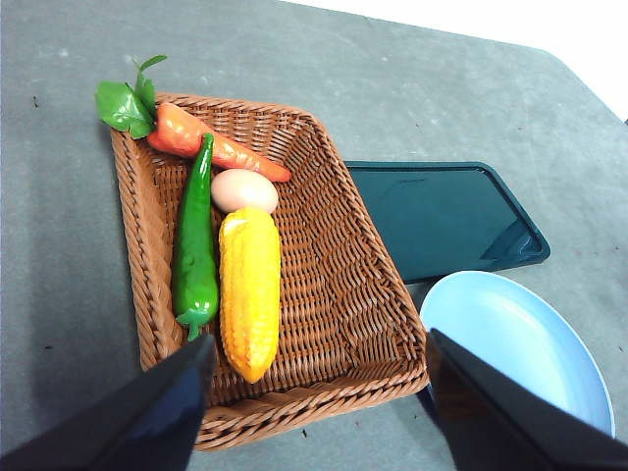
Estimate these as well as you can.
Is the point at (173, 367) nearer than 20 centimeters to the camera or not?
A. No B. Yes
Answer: B
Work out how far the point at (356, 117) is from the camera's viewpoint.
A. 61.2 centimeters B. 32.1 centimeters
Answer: A
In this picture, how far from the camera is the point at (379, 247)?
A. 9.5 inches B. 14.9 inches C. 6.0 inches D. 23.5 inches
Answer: B
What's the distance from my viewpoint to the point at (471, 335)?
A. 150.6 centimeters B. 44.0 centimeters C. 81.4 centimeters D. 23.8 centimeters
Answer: B
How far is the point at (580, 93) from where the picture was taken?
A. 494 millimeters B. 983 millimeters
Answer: B
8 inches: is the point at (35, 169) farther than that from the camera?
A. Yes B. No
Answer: A
